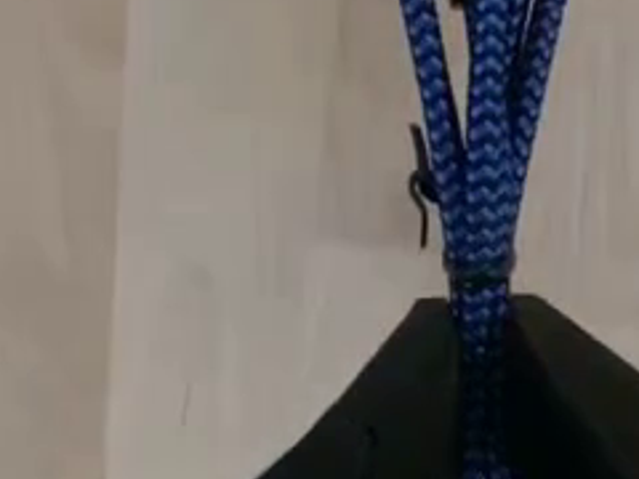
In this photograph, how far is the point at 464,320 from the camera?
9.3 cm

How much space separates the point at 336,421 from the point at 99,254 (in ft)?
0.49

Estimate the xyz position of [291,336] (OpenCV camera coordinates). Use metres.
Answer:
(-0.007, 0.024, 0.217)

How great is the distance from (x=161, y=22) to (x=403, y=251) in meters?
0.08

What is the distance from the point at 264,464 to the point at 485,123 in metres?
0.16

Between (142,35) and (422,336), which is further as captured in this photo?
(142,35)

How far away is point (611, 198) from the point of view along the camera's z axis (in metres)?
0.20

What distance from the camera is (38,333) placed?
22.3cm

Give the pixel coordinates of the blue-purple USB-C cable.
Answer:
(477,102)

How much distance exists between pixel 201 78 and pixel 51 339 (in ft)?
0.26

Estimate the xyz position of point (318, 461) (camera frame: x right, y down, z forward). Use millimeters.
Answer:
(0, 17, 66)

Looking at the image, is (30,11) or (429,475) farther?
(30,11)

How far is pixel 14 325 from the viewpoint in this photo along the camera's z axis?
0.22 m

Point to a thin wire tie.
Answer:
(427, 195)

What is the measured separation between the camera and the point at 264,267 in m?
0.21

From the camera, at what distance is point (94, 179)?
0.668 ft

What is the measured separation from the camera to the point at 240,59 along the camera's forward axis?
0.19 metres

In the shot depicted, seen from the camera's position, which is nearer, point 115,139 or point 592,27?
point 592,27

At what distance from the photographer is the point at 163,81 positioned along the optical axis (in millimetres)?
192
